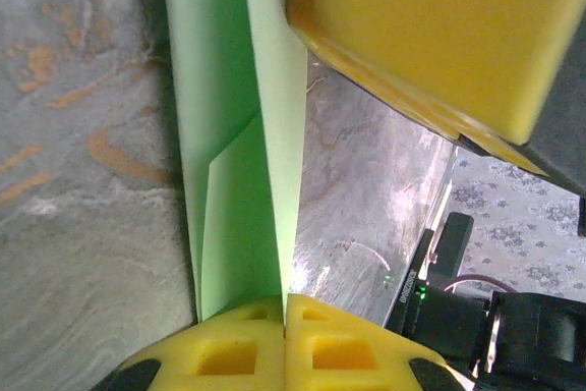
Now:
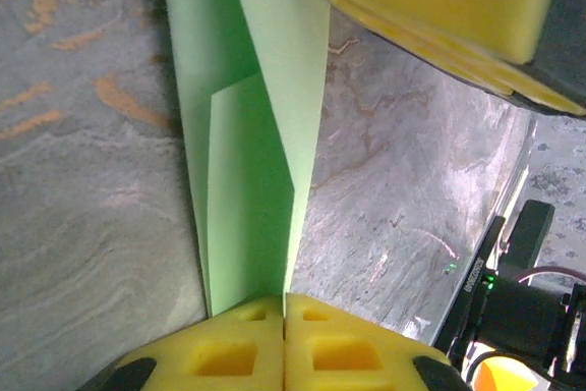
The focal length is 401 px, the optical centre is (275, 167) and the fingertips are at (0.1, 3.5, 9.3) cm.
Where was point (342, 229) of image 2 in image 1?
[303, 259]
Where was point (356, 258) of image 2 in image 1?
[314, 285]
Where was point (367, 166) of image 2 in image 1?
[327, 196]
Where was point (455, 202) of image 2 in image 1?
[395, 220]
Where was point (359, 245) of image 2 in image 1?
[317, 273]
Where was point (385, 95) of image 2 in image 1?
[343, 128]
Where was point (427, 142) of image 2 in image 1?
[376, 167]
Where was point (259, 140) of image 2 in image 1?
[249, 191]
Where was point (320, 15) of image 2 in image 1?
[302, 61]
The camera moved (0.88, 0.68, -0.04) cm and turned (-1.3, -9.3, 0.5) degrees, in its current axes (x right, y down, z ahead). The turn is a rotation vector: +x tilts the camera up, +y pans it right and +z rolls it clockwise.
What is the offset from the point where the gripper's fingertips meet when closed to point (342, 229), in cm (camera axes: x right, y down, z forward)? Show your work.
Match in image 1: (303, 259)
Lens distortion: small
Corrected for the turn = (303, 259) rotated by (1.3, 9.3, -0.5) degrees = (370, 251)
Parallax in x = 370 − 342 = 28 px
Pixels from centre = 370 − 275 = 95 px
Depth = (focal length × move right − pixels from centre × move ahead) ÷ parallax = (401 × 0.88 − 95 × (-0.04)) ÷ 28 = (352.88 − (-3.8)) ÷ 28 = 356.68 ÷ 28 = 12.7 cm
Right of the camera = (x − centre x) × depth ÷ focal length = (342 − 275) × 12.7 ÷ 401 = 2.1 cm
Down from the camera = (y − centre y) × depth ÷ focal length = (229 − 167) × 12.7 ÷ 401 = 2.0 cm
Offset = (right, down, depth) − fingertips = (2.1, 2.0, 12.7) − (0.1, 3.5, 9.3) = (2.0, -1.5, 3.4) cm
If I closed now, would that point be between the fingertips? no
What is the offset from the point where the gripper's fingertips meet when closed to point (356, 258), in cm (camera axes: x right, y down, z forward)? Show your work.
Match in image 1: (314, 285)
Lens distortion: small
Corrected for the turn = (314, 285) rotated by (1.3, 9.3, -0.5) degrees = (382, 278)
Parallax in x = 382 − 356 = 26 px
Pixels from centre = 382 − 275 = 107 px
Depth = (focal length × move right − pixels from centre × move ahead) ÷ parallax = (401 × 0.88 − 107 × (-0.04)) ÷ 26 = (352.88 − (-4.28)) ÷ 26 = 357.16 ÷ 26 = 13.7 cm
Right of the camera = (x − centre x) × depth ÷ focal length = (356 − 275) × 13.7 ÷ 401 = 2.8 cm
Down from the camera = (y − centre y) × depth ÷ focal length = (258 − 167) × 13.7 ÷ 401 = 3.1 cm
Offset = (right, down, depth) − fingertips = (2.8, 3.1, 13.7) − (0.1, 3.5, 9.3) = (2.7, -0.4, 4.4) cm
If I closed now, would that point be between the fingertips? no
